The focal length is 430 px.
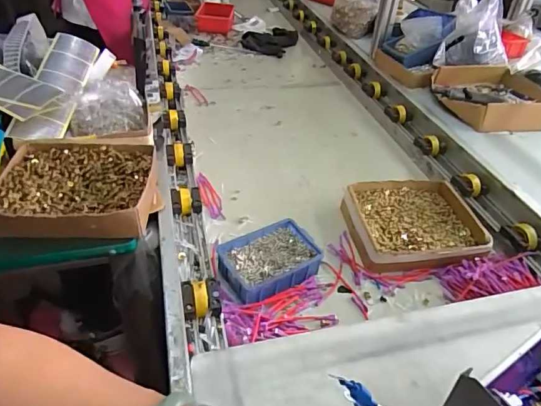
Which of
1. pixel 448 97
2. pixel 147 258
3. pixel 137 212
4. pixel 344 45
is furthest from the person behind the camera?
pixel 344 45

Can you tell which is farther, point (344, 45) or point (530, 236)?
point (344, 45)

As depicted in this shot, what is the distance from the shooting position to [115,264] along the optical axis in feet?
2.169

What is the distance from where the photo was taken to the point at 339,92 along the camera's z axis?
124.7cm

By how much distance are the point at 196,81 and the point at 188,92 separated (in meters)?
0.086

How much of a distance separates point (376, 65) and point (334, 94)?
145 mm

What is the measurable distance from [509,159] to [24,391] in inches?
35.56

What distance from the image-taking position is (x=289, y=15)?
1746 mm

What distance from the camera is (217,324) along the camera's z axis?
1.944ft

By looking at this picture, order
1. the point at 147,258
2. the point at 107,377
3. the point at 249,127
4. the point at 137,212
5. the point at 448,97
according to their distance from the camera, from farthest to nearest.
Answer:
the point at 249,127 → the point at 448,97 → the point at 147,258 → the point at 137,212 → the point at 107,377

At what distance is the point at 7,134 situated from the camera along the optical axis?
72.9 centimetres

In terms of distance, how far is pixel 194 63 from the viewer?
4.562 feet

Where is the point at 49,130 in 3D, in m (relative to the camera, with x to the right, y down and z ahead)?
(-0.398, -0.135, 0.763)

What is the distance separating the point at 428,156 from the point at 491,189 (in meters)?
0.159

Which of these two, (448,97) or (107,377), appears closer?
(107,377)

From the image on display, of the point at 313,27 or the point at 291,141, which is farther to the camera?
the point at 313,27

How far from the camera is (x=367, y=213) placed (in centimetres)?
79.1

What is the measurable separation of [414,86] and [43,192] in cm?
92.2

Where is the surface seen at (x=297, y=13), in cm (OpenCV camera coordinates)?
(11.3, -79.4, 170.9)

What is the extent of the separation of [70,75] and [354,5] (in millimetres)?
977

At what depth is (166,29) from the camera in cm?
145.8

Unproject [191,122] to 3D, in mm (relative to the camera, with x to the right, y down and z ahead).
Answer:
(-202, -211, 1075)

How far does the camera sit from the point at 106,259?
66.4 centimetres
